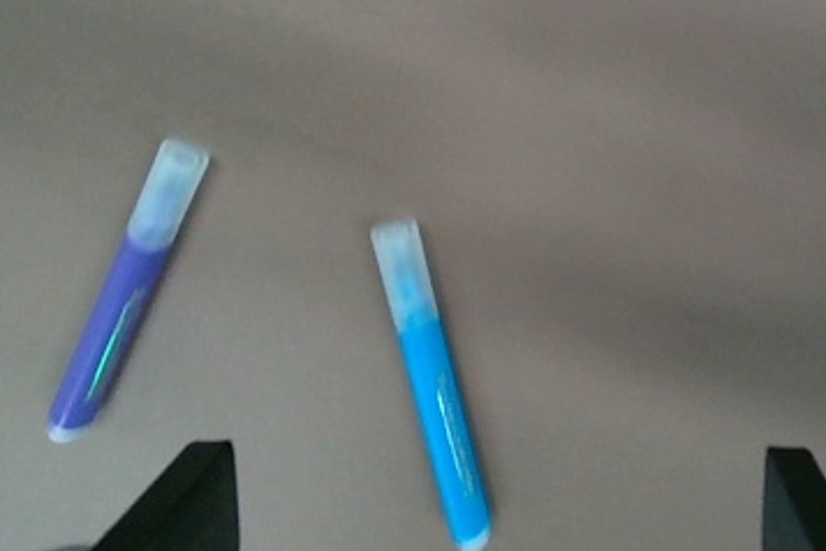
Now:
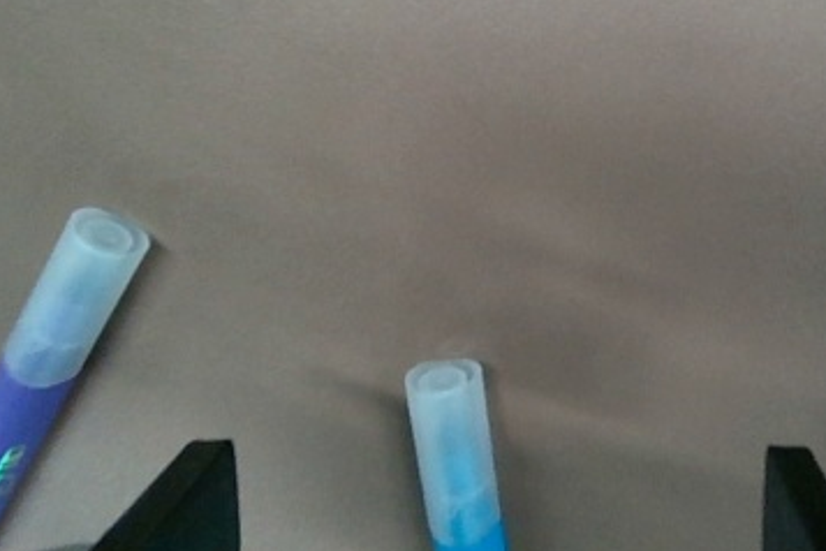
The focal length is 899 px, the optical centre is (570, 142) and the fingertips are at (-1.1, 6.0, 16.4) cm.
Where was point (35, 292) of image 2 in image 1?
[143, 193]
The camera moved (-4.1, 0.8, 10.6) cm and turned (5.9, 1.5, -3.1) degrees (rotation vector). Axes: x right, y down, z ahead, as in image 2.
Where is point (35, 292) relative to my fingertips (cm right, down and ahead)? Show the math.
Same point in image 1: (143, 193)
Lens distortion: small
With the camera's turn undone = (143, 193) rotated by (-5.9, -1.5, 3.1) degrees = (105, 263)
Shift in x = 105 − 35 = 70 px
Pixels from centre = 105 − 570 = -465 px
Depth = (focal length × move right − pixels from centre × move ahead) / shift = (899 × (-4.1) − (-465) × 10.6) / 70 = (-3685.9 − (-4929)) / 70 = 1243.1 / 70 = 17.8 cm
Right of the camera = (x − centre x) × depth / focal length = (35 − 570) × 17.8 / 899 = -10.6 cm
Down from the camera = (y − centre y) × depth / focal length = (292 − 142) × 17.8 / 899 = 3.0 cm
Offset = (right, down, depth) − fingertips = (-10.6, 3.0, 17.8) − (-1.1, 6.0, 16.4) = (-9.5, -3.0, 1.4) cm
If I closed now, would that point be between the fingertips? no
